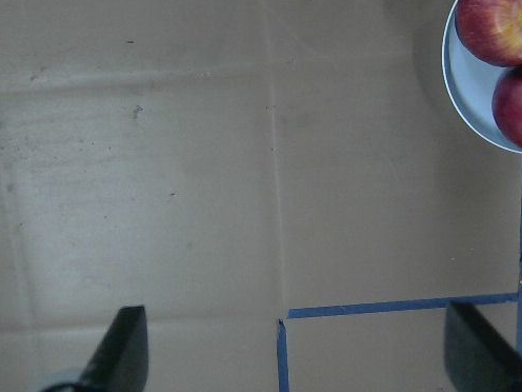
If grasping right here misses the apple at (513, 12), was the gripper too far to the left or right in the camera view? left
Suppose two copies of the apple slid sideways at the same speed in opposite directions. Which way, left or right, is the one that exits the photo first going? right
